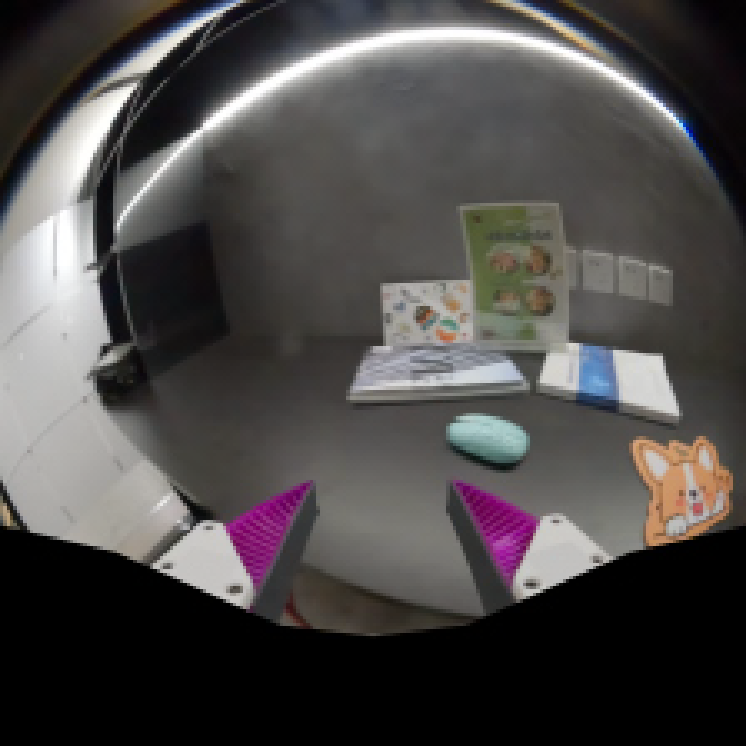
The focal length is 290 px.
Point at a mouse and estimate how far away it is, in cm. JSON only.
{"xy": [491, 437], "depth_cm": 31.7}
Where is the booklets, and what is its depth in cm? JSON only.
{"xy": [457, 361], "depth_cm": 56.1}
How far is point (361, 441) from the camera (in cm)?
39.7
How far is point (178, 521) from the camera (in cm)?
132.7
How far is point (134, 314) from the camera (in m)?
0.655
